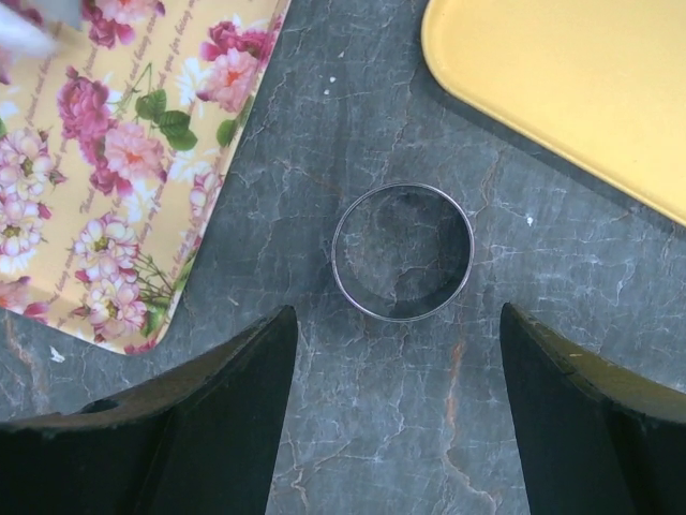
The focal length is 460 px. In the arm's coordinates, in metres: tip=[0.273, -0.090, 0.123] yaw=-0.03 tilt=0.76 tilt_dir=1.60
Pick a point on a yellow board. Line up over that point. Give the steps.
Yellow board: at (684, 93)
Spot straight below the gripper: (410, 266)
Offset right in the image ≈ 0.146 m
Offset up in the image ≈ 0.093 m
Image right, in the arm's axes = (cos(yaw), sin(yaw)) = (cos(-0.03), sin(-0.03)) = (1.000, -0.030)
Image up, in the arm's axes = (-sin(yaw), cos(yaw)) = (0.030, 1.000)
Move = offset right × image right + offset up × image up = 0.146 × (1.000, -0.030) + 0.093 × (0.030, 1.000) = (0.149, 0.089) m
New position = tip + move = (0.273, -0.090) + (0.149, 0.089) = (0.422, -0.001) m
Distance to move = √(0.149² + 0.089²) = 0.174 m
Lined up already (within 0.02 m)? 0.174 ≥ 0.02, so no
